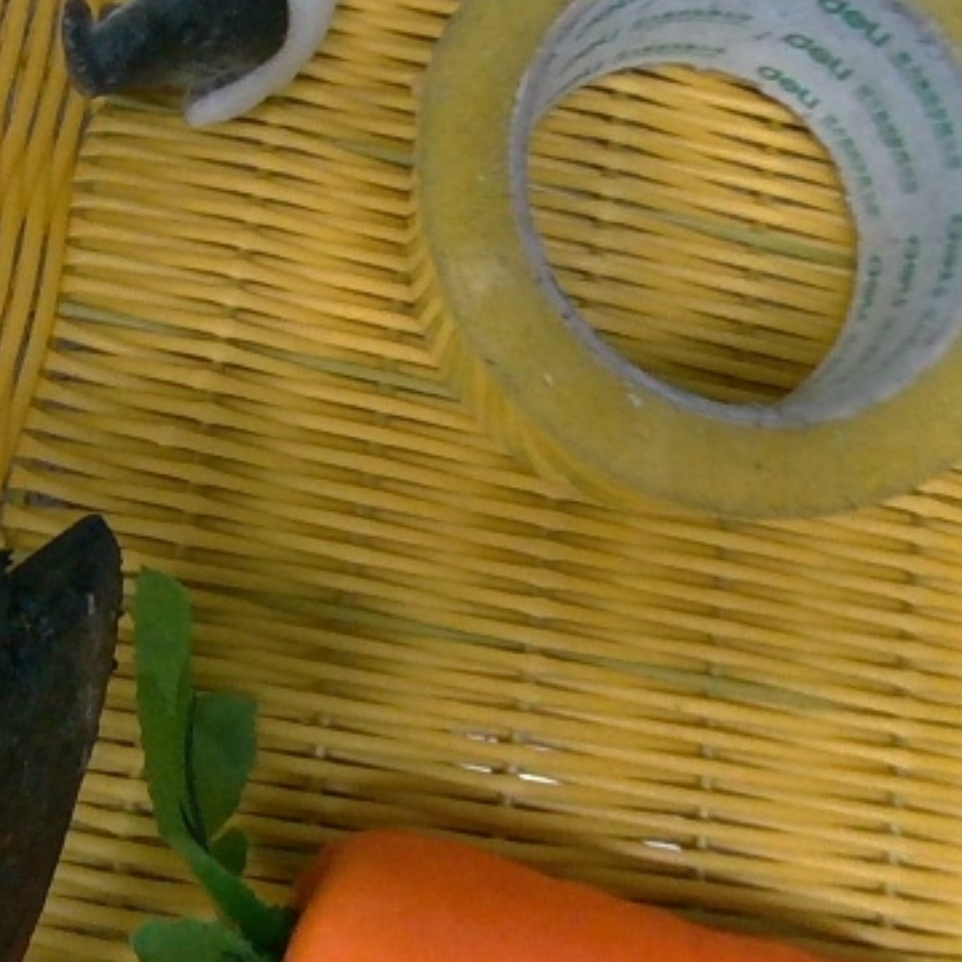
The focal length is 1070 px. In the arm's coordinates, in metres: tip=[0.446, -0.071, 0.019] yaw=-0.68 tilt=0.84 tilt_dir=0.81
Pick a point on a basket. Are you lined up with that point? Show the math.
Basket: at (6, 309)
Where the gripper would land, going straight down: (456, 631)
Offset right in the picture ≈ -0.084 m
Offset up in the picture ≈ 0.053 m
Picture right, in the arm's axes = (cos(yaw), sin(yaw)) = (cos(-0.68), sin(-0.68)) = (0.778, -0.629)
Picture up, in the arm's axes = (-sin(yaw), cos(yaw)) = (0.629, 0.778)
Move = offset right × picture right + offset up × picture up = -0.084 × (0.778, -0.629) + 0.053 × (0.629, 0.778) = (-0.032, 0.094) m
New position = tip + move = (0.446, -0.071) + (-0.032, 0.094) = (0.414, 0.023) m
Distance to move = √((-0.032)² + 0.094²) = 0.099 m
Lined up (within 0.02 m)? 0.099 ≥ 0.02, so no
